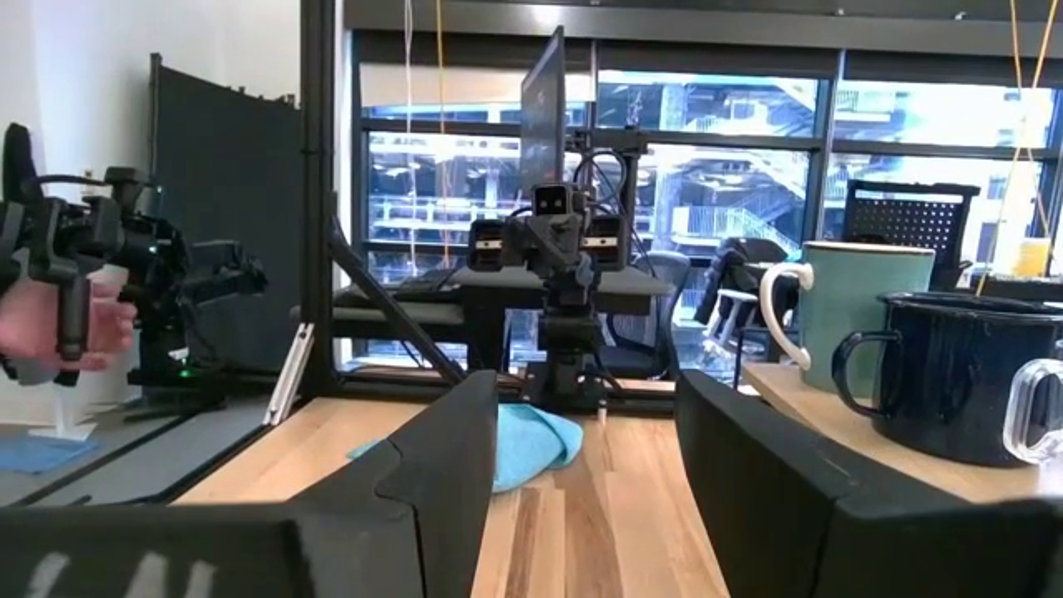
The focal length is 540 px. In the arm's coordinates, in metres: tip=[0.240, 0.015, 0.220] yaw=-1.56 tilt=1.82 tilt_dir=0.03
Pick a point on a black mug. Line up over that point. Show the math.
Black mug: pixel (960, 339)
Going straight down, the gripper lands: below the image
Error right in the image ~ 0.229 m
Error up in the image ~ 0.195 m
Image right, in the arm's axes = (cos(yaw), sin(yaw)) = (cos(-1.56), sin(-1.56)) = (0.011, -1.000)
Image up, in the arm's axes = (-sin(yaw), cos(yaw)) = (1.000, 0.011)
Move = error right * image right + error up * image up = 0.229 * (0.011, -1.000) + 0.195 * (1.000, 0.011) = (0.198, -0.227) m
Goal = tip + move = (0.240, 0.015) + (0.198, -0.227) = (0.438, -0.212) m
Distance to move = sqrt(0.198**2 + (-0.227)**2) = 0.301 m
Lined up already (within 0.02 m)? 0.301 >= 0.02, so no
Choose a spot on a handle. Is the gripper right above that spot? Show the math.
Handle: pixel (784, 268)
Going straight down, the gripper lands: below the image
Error right in the image ~ 0.190 m
Error up in the image ~ 0.344 m
Image right, in the arm's axes = (cos(yaw), sin(yaw)) = (cos(-1.56), sin(-1.56)) = (0.011, -1.000)
Image up, in the arm's axes = (-sin(yaw), cos(yaw)) = (1.000, 0.011)
Move = error right * image right + error up * image up = 0.190 * (0.011, -1.000) + 0.344 * (1.000, 0.011) = (0.346, -0.186) m
Goal = tip + move = (0.240, 0.015) + (0.346, -0.186) = (0.586, -0.171) m
Distance to move = sqrt(0.346**2 + (-0.186)**2) = 0.393 m
Lined up (within 0.02 m)? 0.393 >= 0.02, so no
